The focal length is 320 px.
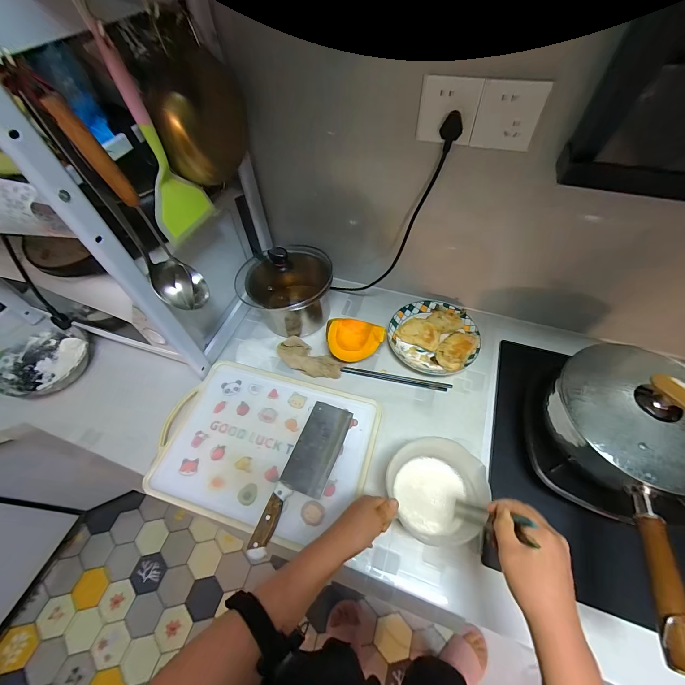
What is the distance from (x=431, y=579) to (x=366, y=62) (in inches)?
41.94

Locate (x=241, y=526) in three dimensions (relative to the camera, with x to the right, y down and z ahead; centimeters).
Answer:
(-17.1, 31.1, 53.3)

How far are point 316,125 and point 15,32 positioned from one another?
0.614m

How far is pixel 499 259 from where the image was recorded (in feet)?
3.021

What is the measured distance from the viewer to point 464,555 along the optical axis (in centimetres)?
49.3

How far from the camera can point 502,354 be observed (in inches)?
27.75

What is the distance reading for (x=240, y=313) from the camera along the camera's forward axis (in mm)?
773

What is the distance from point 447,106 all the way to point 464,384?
49.3 cm

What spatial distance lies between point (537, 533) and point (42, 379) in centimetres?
95.2

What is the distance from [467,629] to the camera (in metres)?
0.978

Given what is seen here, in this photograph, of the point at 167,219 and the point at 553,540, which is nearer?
the point at 553,540

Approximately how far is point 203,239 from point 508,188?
0.777 metres

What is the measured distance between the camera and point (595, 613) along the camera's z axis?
0.897 m

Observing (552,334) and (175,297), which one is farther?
(552,334)

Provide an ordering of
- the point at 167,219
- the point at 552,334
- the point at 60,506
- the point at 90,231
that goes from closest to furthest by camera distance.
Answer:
the point at 90,231
the point at 167,219
the point at 552,334
the point at 60,506

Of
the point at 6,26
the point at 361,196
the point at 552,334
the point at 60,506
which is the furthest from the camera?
the point at 60,506

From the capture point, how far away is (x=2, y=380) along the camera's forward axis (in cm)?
66.0

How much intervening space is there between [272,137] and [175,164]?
346 mm

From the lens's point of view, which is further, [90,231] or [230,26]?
[230,26]

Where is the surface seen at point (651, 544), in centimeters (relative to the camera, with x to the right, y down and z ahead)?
(36.2, 23.7, 36.9)

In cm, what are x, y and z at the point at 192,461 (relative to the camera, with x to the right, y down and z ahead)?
(-28.2, 22.3, 59.3)

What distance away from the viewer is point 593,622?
911mm

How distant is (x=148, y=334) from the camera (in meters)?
0.625
